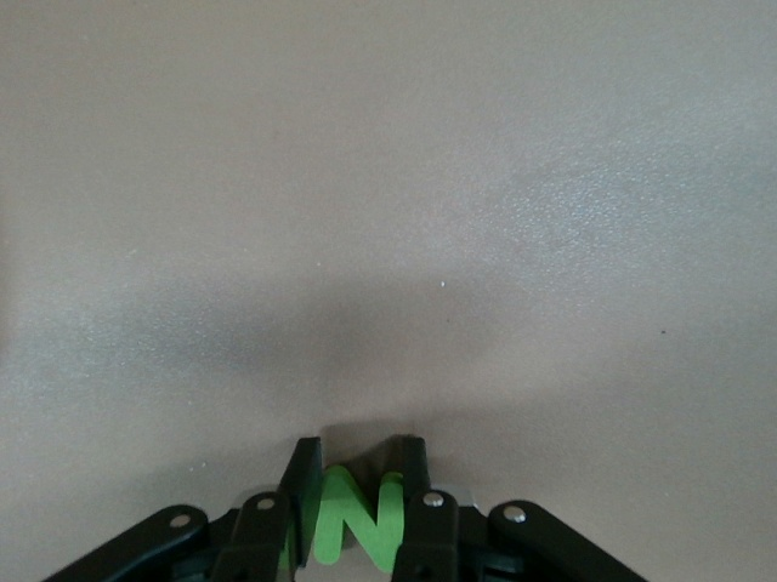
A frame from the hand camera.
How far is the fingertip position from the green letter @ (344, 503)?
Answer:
1.5 cm
